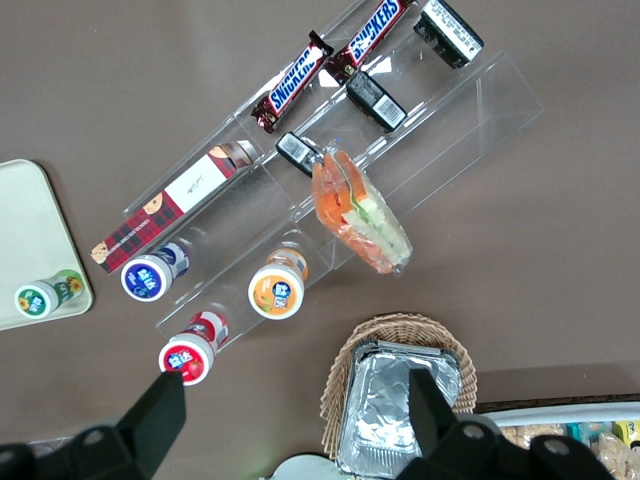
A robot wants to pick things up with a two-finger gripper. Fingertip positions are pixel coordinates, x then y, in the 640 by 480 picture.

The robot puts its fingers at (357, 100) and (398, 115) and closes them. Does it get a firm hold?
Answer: No

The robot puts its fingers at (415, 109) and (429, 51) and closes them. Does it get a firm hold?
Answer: No

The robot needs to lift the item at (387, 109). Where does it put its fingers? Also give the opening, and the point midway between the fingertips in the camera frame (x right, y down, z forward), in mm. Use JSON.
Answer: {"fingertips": [[358, 122], [390, 86]], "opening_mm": 53, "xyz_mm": [58, -158, 447]}

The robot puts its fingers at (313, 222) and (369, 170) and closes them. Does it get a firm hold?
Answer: Yes

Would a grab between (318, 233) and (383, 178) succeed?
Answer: Yes

